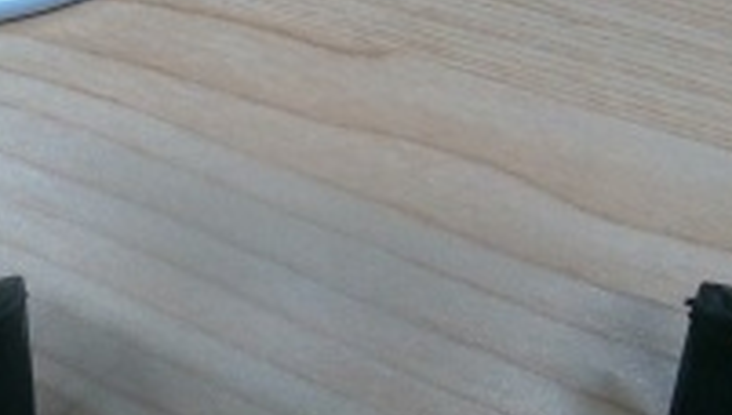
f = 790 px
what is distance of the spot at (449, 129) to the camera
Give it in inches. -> Roughly 5.5 inches.
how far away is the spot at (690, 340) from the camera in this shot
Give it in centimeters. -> The camera is 9.6 centimeters from the spot at (690, 340).
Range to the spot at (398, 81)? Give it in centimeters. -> 14.3 centimeters, roughly.
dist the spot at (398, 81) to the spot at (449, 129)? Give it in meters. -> I'd say 0.013 meters.
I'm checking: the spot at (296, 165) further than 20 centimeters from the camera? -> No.
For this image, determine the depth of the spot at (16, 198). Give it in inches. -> Somewhere near 5.1 inches.
